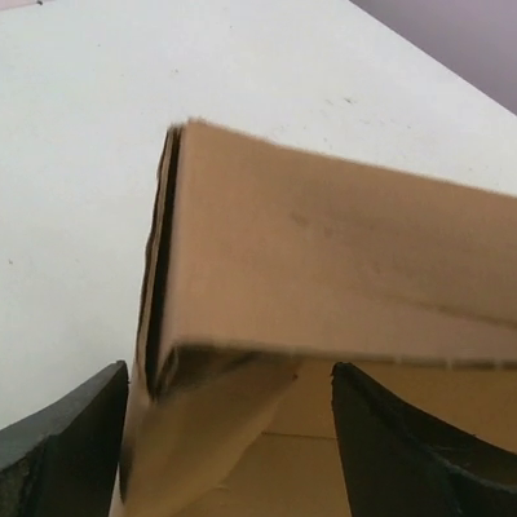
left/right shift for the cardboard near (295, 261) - 0.013 m to the right
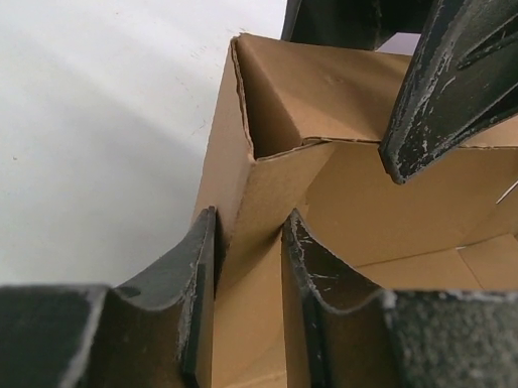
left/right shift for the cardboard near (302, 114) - 0.016 m to the right
